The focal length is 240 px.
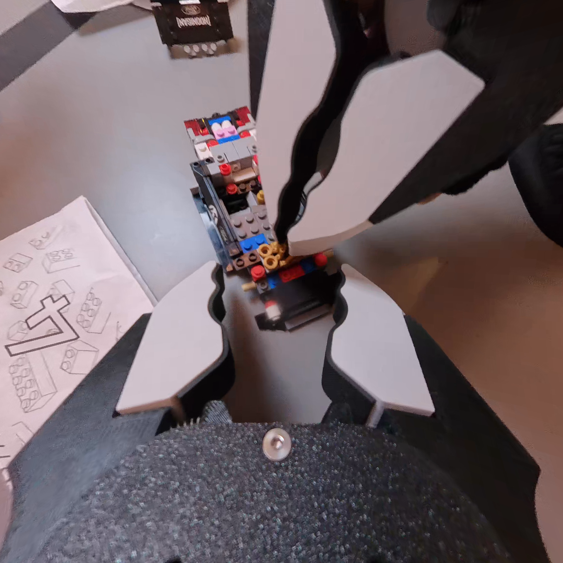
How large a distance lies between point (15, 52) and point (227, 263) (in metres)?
0.275

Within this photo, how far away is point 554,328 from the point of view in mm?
166

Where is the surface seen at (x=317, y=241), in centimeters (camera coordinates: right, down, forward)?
(1.6, -1.8, 10.3)

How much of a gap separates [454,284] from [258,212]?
149 millimetres

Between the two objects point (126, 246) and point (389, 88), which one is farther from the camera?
point (126, 246)

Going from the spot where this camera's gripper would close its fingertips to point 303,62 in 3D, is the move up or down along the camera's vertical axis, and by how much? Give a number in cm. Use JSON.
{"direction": "up", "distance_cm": 5.8}

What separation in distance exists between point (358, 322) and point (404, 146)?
5.7 cm

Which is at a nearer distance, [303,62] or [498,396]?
[303,62]

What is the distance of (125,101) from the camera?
0.199m

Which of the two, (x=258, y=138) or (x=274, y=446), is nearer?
(x=274, y=446)

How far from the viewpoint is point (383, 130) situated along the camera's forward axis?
67mm

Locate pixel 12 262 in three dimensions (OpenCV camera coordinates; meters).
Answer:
(-0.164, -0.012, 0.143)

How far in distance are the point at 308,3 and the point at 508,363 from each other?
0.701 ft

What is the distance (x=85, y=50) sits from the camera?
21.3 cm

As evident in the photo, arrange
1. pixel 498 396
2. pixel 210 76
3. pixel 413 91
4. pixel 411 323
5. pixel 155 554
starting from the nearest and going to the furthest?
1. pixel 155 554
2. pixel 413 91
3. pixel 411 323
4. pixel 498 396
5. pixel 210 76

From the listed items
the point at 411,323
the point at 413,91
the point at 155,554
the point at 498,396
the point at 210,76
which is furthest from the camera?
the point at 210,76

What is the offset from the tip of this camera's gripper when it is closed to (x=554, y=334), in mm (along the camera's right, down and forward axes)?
(192, 46, 22)

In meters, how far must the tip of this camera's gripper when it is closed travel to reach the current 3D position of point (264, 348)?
0.052

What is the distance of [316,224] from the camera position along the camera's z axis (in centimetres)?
9.6

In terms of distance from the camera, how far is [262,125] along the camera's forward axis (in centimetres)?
9.3

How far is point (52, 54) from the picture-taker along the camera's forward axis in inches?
8.18

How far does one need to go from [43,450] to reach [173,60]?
0.976 feet

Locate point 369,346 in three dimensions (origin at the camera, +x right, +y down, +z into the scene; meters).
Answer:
(0.029, 0.021, 0.077)

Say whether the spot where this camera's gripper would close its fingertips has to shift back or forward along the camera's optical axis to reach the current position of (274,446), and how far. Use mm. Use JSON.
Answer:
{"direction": "back", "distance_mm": 92}

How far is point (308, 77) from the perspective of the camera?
0.074m

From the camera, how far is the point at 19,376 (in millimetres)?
125

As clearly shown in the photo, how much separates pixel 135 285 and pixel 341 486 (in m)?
0.142
